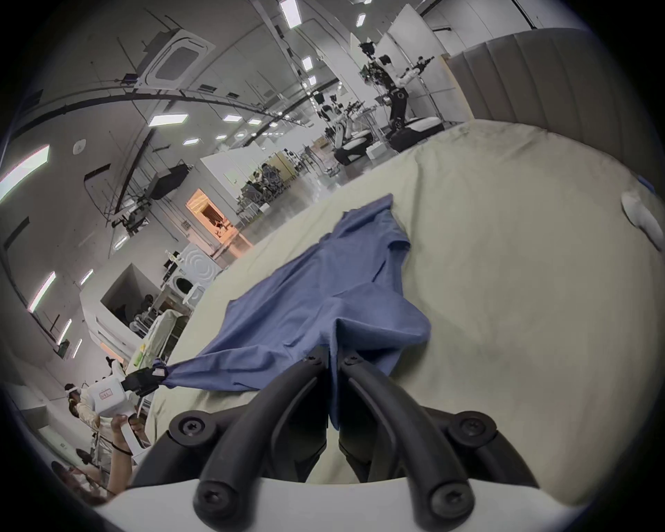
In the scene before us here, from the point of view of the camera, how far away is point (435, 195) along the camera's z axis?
41.0 cm

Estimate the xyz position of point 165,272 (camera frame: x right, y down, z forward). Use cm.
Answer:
(-609.5, 20.4, 549.8)

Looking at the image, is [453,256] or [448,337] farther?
[453,256]

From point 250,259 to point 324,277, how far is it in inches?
27.78

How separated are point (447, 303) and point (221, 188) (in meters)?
7.792

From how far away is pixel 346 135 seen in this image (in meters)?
3.447

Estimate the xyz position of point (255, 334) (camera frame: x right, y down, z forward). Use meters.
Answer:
(-0.178, 0.157, 0.417)

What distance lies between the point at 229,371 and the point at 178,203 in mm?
8832

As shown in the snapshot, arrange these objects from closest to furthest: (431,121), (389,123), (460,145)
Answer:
(460,145) < (431,121) < (389,123)

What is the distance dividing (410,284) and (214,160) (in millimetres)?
8421

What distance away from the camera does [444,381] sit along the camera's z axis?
168 mm

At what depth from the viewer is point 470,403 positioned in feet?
0.436

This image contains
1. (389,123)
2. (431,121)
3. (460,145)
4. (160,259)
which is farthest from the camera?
(160,259)

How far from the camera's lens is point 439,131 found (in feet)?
5.610

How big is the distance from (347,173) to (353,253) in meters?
3.183

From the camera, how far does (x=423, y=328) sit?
0.701 ft

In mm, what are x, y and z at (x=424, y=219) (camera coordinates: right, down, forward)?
(193, -97, 375)

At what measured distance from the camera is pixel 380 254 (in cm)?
35.9

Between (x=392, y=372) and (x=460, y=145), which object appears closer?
(x=392, y=372)

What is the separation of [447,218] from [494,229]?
0.104 meters

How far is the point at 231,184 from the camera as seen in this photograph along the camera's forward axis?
6422 mm

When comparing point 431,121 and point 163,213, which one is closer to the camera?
point 431,121

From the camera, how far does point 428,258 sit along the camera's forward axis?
0.302m
